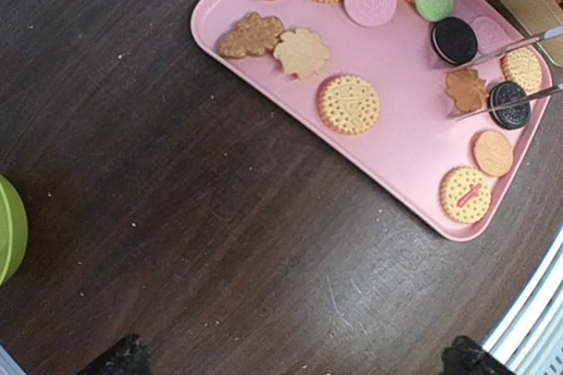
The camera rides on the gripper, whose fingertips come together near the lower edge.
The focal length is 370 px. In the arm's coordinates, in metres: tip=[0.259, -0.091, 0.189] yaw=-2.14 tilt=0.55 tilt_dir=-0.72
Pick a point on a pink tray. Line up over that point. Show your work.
Pink tray: at (417, 141)
Going straight down, the gripper lands at: (275, 269)
Error right in the picture ≈ 0.117 m
Error up in the picture ≈ 0.102 m
Picture right, in the arm's axes = (cos(yaw), sin(yaw)) = (cos(-2.14), sin(-2.14)) = (-0.539, -0.842)
Picture up, in the arm's axes = (-sin(yaw), cos(yaw)) = (0.842, -0.539)
Move = error right × picture right + error up × picture up = 0.117 × (-0.539, -0.842) + 0.102 × (0.842, -0.539) = (0.023, -0.153) m
Target = tip + move = (0.259, -0.091) + (0.023, -0.153) = (0.282, -0.244) m
Length of the move = √(0.023² + (-0.153)²) = 0.155 m
Lined up already (within 0.02 m)? 0.155 ≥ 0.02, so no
